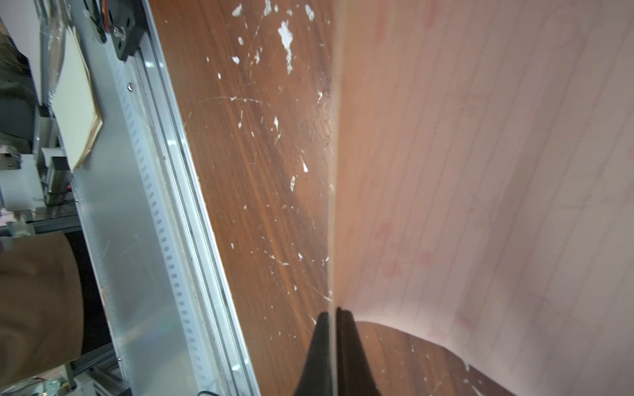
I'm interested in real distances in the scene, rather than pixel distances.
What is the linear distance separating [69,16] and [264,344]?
1.864 feet

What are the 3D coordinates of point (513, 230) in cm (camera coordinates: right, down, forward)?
(8.0, 1.3, 9.2)

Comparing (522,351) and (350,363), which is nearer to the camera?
(350,363)

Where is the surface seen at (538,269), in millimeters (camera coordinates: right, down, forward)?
(87, 27, 89)

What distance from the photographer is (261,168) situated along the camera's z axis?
16.3 centimetres

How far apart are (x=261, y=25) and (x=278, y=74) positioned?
34 millimetres

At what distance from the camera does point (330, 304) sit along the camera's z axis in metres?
0.143

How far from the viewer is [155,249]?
284mm

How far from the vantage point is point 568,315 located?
86 millimetres

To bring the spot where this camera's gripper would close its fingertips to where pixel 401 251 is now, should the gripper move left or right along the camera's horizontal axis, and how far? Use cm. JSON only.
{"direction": "right", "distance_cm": 4.1}

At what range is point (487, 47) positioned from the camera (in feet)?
0.290

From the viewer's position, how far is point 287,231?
15.5 centimetres

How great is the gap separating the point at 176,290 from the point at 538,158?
1.089 feet

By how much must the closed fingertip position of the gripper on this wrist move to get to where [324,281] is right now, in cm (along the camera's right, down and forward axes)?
(0.1, 0.0, 4.9)

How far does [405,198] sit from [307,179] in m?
0.061

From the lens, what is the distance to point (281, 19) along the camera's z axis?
0.459 feet

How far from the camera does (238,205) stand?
182mm

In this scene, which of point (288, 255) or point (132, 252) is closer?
point (288, 255)

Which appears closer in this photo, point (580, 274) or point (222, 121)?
point (580, 274)

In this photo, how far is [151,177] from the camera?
267 mm

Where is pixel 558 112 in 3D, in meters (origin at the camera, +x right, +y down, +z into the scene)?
(0.086, -0.029, 0.080)

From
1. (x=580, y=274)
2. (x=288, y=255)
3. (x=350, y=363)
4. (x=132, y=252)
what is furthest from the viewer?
(x=132, y=252)

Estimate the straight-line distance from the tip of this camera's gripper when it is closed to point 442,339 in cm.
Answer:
6.5

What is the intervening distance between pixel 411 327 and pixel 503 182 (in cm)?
8.0

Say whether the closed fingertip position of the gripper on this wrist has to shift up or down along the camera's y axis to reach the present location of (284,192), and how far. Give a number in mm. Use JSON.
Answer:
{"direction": "up", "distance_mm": 54}

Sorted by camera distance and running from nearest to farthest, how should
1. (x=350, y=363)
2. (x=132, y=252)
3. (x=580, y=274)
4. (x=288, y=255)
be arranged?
(x=350, y=363)
(x=580, y=274)
(x=288, y=255)
(x=132, y=252)

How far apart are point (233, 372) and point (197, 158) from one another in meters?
0.197
